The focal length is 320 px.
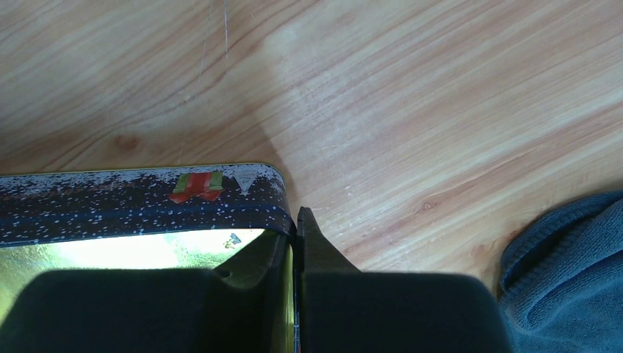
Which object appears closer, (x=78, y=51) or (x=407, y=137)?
(x=78, y=51)

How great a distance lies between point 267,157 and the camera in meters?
0.15

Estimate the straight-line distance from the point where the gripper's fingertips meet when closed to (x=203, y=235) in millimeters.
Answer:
49

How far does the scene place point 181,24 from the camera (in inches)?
4.89

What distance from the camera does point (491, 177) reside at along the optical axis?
0.596ft

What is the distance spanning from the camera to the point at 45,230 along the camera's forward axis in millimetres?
116

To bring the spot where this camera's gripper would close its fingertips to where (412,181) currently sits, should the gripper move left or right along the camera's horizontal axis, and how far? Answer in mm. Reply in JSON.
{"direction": "right", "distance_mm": 63}

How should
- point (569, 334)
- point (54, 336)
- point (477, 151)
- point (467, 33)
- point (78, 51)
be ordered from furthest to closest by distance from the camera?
1. point (569, 334)
2. point (477, 151)
3. point (467, 33)
4. point (78, 51)
5. point (54, 336)

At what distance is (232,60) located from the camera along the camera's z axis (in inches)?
5.23

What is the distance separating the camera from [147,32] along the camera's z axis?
0.404 ft

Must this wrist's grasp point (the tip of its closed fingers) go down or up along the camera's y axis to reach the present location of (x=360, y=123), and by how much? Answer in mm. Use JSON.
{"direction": "up", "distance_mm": 44}

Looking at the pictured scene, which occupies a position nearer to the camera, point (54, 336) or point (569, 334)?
point (54, 336)

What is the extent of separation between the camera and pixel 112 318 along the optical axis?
0.100 ft

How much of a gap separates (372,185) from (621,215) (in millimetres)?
149

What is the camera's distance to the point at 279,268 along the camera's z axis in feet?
0.27

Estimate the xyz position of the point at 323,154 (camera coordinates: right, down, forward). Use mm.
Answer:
(7, -10, 158)

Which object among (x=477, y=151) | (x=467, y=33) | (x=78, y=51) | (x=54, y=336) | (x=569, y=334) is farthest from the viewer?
(x=569, y=334)

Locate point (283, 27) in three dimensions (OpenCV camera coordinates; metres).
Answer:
(-0.010, -0.061, 0.131)

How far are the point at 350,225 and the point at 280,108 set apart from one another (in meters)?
0.08

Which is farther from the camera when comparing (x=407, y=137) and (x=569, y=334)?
(x=569, y=334)

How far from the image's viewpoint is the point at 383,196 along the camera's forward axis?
0.17 meters

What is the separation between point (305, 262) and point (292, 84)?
86 mm

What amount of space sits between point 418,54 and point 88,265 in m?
0.19

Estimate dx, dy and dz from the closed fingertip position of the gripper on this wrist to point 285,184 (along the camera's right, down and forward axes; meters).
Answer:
(-0.006, -0.015, 0.012)

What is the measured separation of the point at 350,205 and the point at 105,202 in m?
0.11

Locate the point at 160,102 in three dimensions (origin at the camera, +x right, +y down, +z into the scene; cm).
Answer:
(-6.3, -3.1, 13.5)

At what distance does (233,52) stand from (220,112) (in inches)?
1.03
